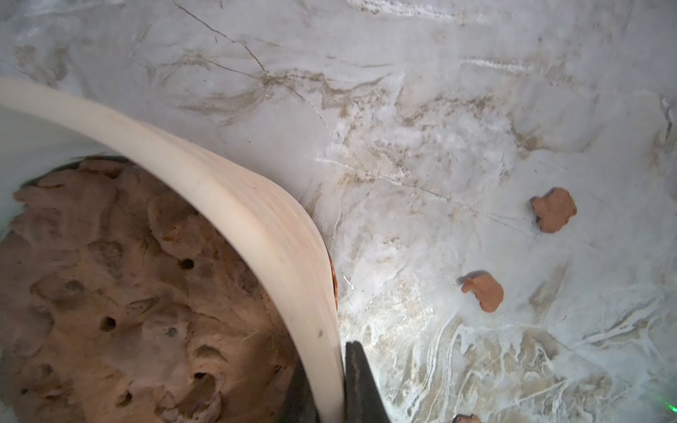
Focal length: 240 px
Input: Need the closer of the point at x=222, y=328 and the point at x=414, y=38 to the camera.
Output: the point at x=222, y=328
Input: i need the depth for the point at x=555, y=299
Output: 24.0 centimeters
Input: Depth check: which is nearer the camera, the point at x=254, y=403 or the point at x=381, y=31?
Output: the point at x=254, y=403
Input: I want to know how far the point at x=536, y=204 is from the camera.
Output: 23.0 centimeters
